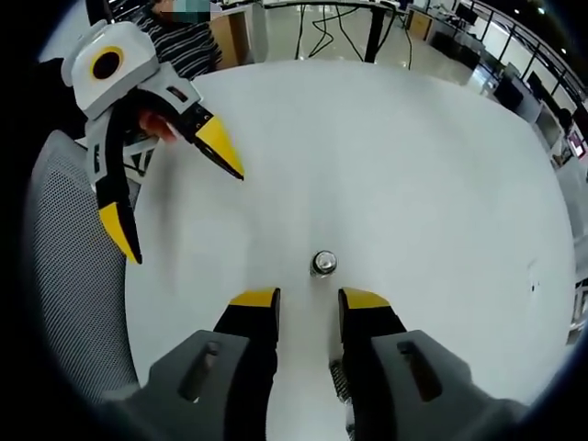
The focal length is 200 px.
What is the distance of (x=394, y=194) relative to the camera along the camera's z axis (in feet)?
0.623

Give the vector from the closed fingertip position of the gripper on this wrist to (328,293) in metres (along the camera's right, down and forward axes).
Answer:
(0.019, 0.006, 0.025)

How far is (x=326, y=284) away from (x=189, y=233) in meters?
0.140

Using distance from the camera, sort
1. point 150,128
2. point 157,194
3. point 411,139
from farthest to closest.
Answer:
1. point 411,139
2. point 157,194
3. point 150,128

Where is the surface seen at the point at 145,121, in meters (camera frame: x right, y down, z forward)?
(-0.166, -0.097, 0.142)

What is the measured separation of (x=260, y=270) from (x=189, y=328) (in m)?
0.092

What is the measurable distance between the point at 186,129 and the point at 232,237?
0.337 feet

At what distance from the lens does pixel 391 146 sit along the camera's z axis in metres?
0.216

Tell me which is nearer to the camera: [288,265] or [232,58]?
[288,265]

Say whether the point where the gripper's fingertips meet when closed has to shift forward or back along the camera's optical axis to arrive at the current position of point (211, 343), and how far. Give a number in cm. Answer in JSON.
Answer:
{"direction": "back", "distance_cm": 7.0}

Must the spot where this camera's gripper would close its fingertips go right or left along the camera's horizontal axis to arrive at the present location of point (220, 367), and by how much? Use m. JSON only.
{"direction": "left", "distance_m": 0.030}

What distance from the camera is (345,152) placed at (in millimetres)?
210

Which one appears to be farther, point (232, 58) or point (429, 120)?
point (232, 58)

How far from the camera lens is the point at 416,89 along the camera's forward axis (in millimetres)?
274

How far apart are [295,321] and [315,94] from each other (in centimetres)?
29.4

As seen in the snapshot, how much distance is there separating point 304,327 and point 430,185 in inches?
8.09

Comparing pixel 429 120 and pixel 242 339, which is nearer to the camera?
pixel 242 339

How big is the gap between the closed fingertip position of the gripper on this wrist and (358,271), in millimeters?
57

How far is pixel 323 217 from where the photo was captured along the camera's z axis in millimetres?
179

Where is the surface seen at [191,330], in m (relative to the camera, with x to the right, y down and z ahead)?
(-0.100, 0.108, 0.133)

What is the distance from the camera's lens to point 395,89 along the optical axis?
0.269 meters

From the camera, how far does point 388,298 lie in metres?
0.147

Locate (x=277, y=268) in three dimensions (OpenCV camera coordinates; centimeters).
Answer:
(-2.0, 4.8, 16.0)

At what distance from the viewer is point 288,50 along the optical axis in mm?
1685

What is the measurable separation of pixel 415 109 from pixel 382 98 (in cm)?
6.0

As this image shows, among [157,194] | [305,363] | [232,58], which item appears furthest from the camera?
[232,58]

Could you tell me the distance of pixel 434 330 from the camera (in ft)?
0.422
